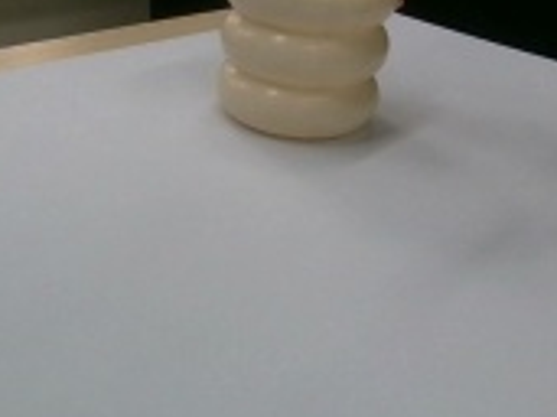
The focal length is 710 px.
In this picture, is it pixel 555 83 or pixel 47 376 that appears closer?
pixel 47 376

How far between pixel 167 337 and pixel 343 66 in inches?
8.26

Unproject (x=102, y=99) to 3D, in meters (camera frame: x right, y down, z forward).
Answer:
(-0.116, -0.071, 0.455)

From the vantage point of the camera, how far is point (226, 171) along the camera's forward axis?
38.7cm

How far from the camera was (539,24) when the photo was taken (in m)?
1.035

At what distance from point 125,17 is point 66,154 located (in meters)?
1.660

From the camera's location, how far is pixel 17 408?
221 mm

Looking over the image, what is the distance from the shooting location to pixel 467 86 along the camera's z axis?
1.829 feet

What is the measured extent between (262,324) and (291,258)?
51 mm

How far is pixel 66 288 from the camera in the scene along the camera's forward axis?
0.279m

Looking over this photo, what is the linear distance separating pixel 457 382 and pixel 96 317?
5.34 inches

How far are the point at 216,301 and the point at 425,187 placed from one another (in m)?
0.162

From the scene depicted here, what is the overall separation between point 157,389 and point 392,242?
147 millimetres

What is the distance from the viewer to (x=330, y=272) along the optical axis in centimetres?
31.2

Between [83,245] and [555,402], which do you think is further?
[83,245]

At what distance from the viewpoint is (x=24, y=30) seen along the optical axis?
5.593 feet

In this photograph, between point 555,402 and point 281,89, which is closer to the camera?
point 555,402

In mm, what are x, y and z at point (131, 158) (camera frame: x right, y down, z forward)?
(-82, -28, 386)

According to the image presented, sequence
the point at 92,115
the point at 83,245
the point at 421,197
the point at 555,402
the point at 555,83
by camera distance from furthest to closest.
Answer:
the point at 555,83 > the point at 92,115 > the point at 421,197 > the point at 83,245 > the point at 555,402

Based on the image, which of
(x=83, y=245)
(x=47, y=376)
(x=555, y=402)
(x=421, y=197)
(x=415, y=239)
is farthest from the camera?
(x=421, y=197)

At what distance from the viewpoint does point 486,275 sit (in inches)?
12.83

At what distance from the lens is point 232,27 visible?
1.361 ft

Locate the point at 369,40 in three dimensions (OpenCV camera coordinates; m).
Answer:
(0.051, -0.096, 0.414)
